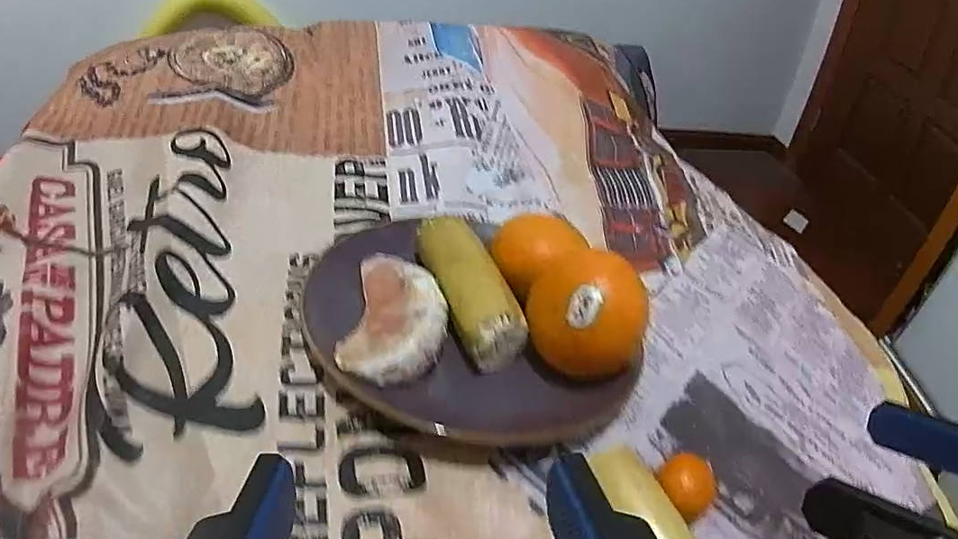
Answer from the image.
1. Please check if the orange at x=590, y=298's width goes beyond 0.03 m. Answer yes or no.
yes
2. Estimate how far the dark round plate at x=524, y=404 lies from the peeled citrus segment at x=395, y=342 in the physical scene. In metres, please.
about 0.071 m
